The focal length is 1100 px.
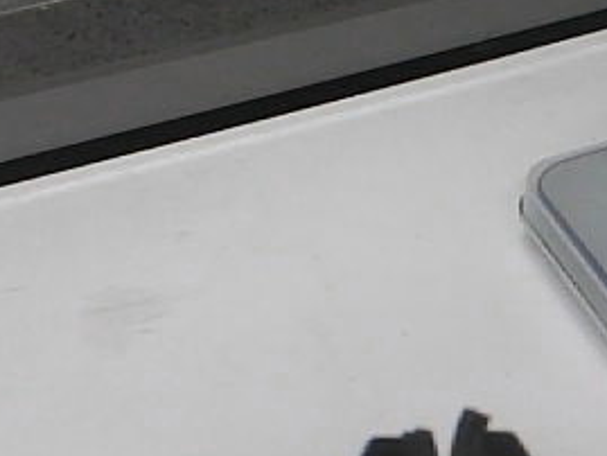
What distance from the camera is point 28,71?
0.579 meters

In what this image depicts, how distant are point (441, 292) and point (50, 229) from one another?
207mm

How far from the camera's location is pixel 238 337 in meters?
0.498

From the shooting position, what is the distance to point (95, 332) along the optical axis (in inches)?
20.24

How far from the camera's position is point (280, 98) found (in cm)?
64.3

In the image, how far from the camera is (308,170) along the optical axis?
1.940ft

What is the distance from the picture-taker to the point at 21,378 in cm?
49.8

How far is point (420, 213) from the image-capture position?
54.9 centimetres

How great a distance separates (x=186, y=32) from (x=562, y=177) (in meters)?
0.215

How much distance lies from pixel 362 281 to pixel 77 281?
0.137 meters

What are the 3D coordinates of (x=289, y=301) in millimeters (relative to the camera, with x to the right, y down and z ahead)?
(-6, 34, 513)

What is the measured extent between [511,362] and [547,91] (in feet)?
0.704

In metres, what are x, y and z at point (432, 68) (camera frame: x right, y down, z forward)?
(0.077, -0.095, 0.661)

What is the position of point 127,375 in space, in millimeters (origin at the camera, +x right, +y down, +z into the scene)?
(-75, 64, 490)

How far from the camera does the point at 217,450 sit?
44.8 cm

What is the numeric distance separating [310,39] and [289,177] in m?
0.086

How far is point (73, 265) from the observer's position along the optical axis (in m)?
0.555

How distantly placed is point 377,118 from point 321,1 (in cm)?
7.1
